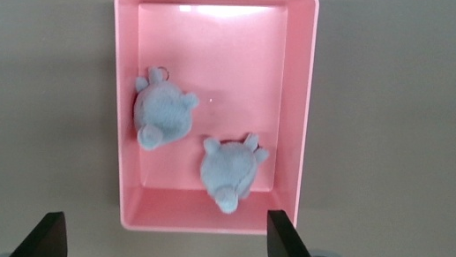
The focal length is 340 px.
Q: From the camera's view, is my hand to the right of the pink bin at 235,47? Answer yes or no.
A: no
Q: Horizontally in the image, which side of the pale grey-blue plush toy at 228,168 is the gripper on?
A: left
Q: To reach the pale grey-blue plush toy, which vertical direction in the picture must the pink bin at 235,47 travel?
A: down
